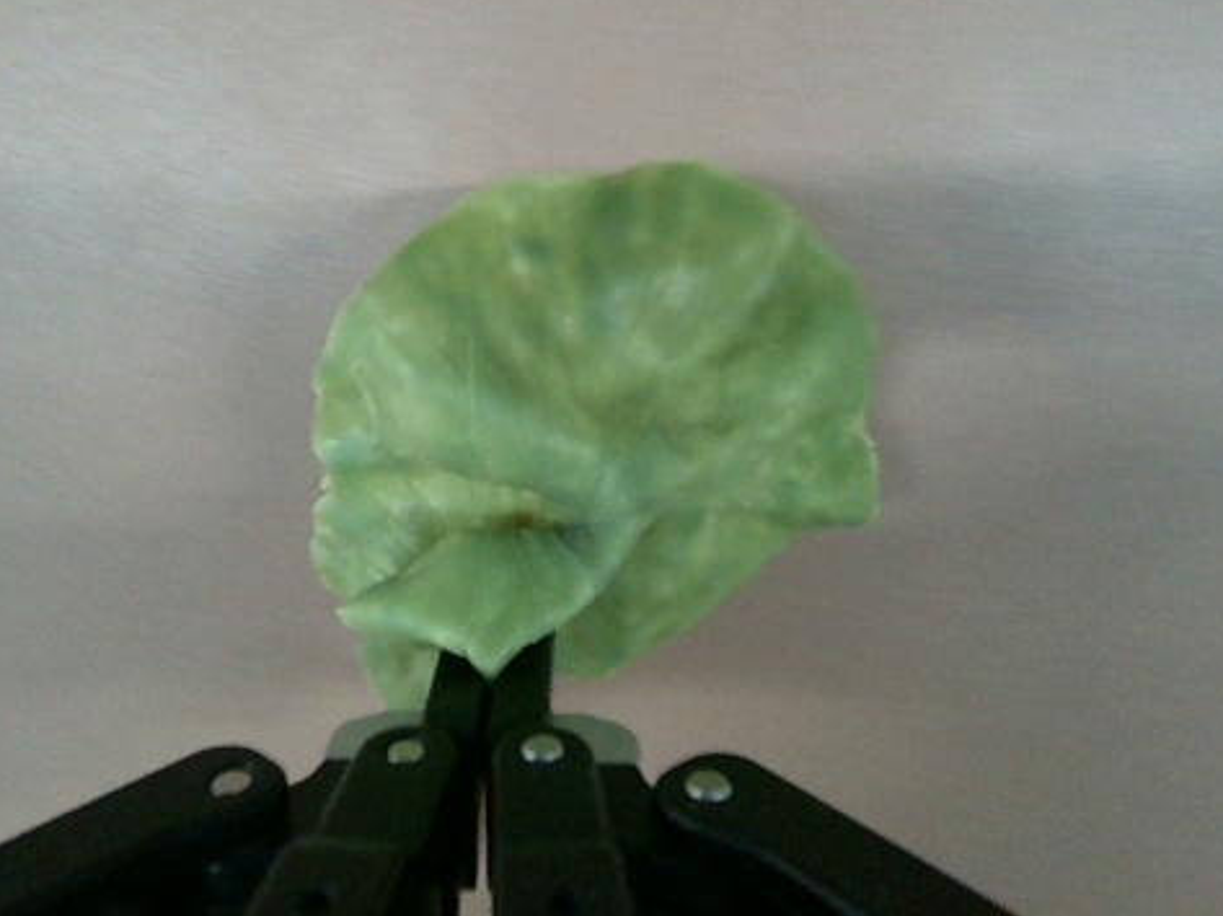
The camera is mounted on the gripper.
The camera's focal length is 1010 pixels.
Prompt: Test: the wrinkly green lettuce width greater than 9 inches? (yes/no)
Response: No.

